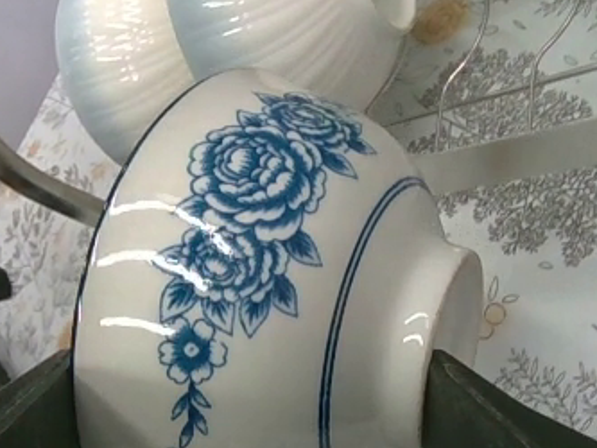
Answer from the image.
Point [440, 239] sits 14 cm from the camera.
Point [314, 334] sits 12 cm from the camera.
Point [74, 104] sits 32 cm from the camera.
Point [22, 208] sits 63 cm from the camera.
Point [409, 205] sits 14 cm from the camera.
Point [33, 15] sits 69 cm from the camera.
